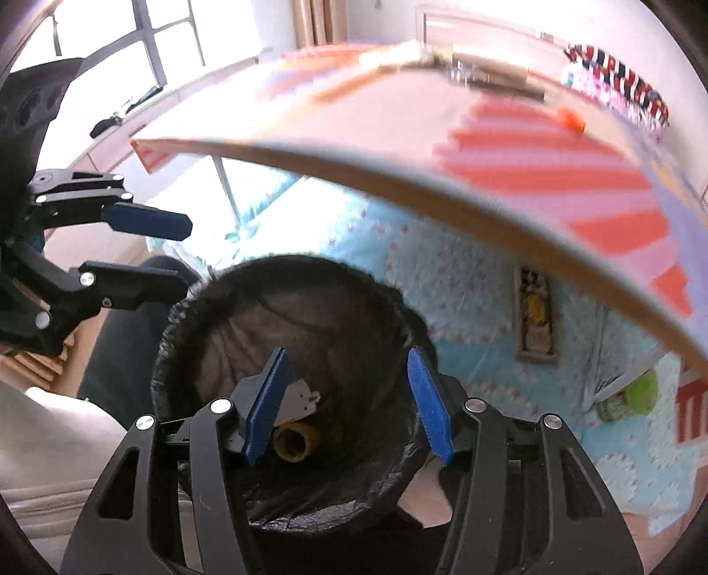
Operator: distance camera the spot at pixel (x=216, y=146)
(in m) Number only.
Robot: 0.158
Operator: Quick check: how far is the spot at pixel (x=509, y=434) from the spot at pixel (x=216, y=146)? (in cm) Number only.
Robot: 22.7
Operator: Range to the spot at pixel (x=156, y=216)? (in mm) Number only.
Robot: 121
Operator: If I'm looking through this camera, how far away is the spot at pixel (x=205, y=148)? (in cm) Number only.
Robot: 16.6
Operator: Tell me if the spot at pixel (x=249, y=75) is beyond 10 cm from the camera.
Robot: Yes.
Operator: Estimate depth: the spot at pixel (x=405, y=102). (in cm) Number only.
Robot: 16.6
